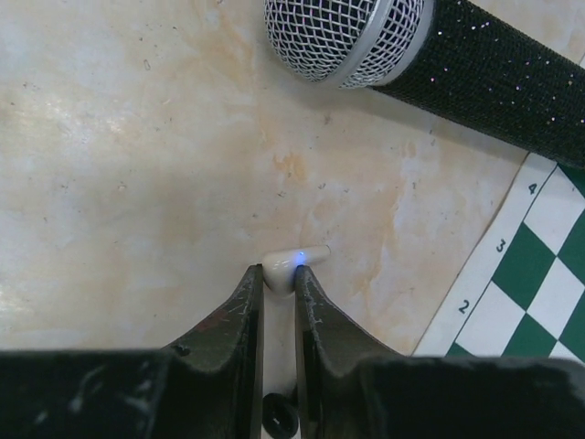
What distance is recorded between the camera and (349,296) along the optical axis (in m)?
0.174

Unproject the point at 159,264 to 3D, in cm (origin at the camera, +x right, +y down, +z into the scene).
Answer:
(-4.8, 1.6, 14.1)

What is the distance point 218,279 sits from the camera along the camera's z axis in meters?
0.150

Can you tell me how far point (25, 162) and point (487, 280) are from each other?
0.207m

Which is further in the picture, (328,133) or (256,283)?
(328,133)

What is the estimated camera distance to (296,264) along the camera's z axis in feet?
0.506

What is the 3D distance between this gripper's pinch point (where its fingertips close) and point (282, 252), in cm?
1.2

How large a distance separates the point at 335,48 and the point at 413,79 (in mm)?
34

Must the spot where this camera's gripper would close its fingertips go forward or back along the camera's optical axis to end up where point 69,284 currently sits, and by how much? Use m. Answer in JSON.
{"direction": "back", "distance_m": 0.018}

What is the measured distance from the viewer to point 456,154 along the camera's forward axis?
189 millimetres

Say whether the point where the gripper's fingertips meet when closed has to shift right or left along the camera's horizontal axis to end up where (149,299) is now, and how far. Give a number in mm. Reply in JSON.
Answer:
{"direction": "left", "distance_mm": 47}

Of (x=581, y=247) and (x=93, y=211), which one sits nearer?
(x=93, y=211)

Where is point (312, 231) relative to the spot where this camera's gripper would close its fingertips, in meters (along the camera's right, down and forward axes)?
(0.012, -0.016, 0.015)

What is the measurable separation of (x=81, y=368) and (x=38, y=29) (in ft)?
0.418

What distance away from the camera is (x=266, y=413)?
0.517 feet

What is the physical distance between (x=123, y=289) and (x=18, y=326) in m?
0.033

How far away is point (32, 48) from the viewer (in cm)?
12.0

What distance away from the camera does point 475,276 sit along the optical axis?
200mm

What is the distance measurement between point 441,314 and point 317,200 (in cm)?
8.9

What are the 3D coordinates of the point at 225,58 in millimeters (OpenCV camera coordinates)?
(-24, -58, 143)

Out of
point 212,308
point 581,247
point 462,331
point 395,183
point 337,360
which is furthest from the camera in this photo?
point 581,247

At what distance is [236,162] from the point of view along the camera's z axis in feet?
0.487

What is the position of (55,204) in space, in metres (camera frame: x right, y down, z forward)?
(-0.077, -0.005, 0.127)

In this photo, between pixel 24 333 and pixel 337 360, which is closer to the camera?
pixel 337 360

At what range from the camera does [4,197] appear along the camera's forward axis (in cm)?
12.1

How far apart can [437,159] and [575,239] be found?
0.113 meters

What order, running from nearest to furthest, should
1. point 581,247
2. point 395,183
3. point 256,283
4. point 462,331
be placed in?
point 256,283 < point 395,183 < point 462,331 < point 581,247
